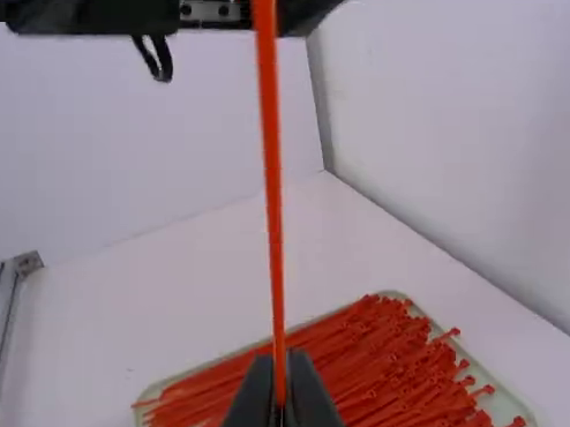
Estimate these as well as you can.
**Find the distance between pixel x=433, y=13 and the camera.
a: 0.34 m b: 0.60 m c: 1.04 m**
b

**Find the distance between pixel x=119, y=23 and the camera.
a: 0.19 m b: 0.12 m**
a

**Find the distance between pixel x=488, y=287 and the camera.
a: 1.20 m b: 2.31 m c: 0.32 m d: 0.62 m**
d

